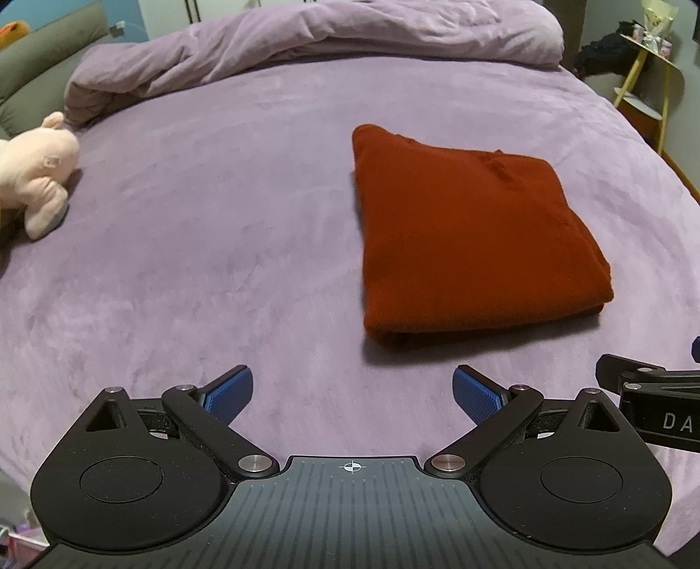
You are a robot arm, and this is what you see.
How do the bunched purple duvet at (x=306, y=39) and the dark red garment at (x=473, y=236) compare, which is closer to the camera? the dark red garment
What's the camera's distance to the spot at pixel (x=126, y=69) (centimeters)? 62.8 cm
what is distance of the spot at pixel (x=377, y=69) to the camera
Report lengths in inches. 24.8 in
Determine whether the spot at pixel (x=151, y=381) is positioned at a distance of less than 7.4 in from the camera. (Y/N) N
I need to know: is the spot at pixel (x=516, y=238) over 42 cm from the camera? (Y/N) N
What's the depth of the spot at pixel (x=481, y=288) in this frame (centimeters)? 22.6 cm
